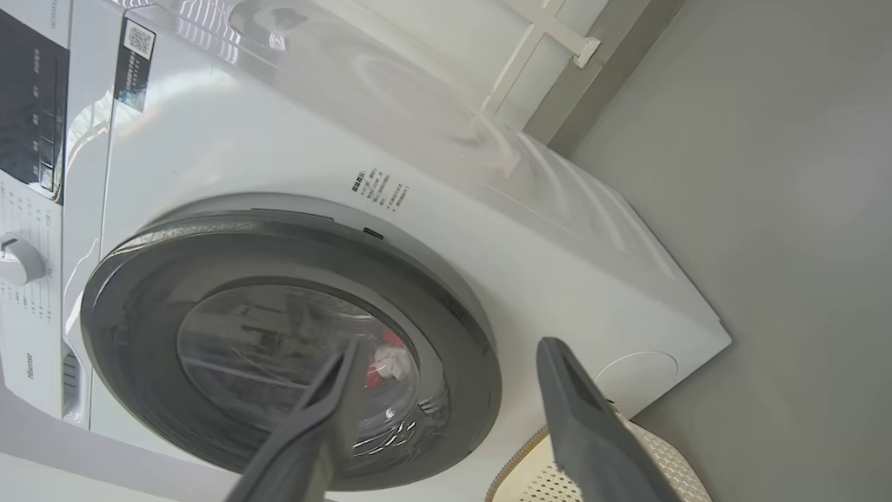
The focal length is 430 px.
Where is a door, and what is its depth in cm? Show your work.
Position in the image: (144, 316)
Edge pixels: (90, 309), (501, 385)
Size in the image = √((501 − 90)² + (385 − 309)²) = 418 px
Real size ≈ 43.6 cm
Distance from the camera = focal length × real size / size in the image = 430 × 43.6 / 418 = 44.9 cm
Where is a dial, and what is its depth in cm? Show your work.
Position in the image: (13, 260)
Edge pixels: (5, 234), (24, 285)
Size in the image = √((24 − 5)² + (285 − 234)²) = 54 px
Real size ≈ 5.6 cm
Distance from the camera = focal length × real size / size in the image = 430 × 5.6 / 54 = 44.6 cm
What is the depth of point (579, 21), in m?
1.063
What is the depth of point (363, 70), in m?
0.508
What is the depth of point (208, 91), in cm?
33.8
